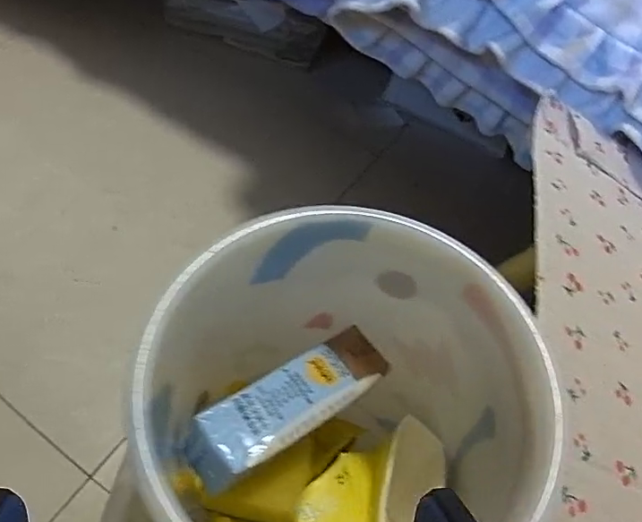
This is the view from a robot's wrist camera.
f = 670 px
If I drew a straight line from the bin at [522, 320] to the spot at [582, 307], how long would it be? Report lengths in inches.
Roughly 2.9 inches.

Checking: how far is the bin at [522, 320] from my camera right now? Report lengths in inches.
Roughly 9.7 inches.

What's the z-distance of the spot at [96, 437] from the camera? Report lengths in inches.
Roughly 17.9 inches.

